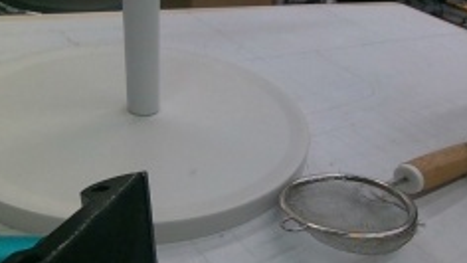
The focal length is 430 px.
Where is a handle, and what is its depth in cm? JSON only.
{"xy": [436, 169], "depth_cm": 26.6}
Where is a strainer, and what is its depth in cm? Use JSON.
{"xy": [355, 210], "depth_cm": 24.2}
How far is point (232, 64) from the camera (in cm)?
34.7
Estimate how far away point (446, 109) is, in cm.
38.5
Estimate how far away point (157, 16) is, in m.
0.234
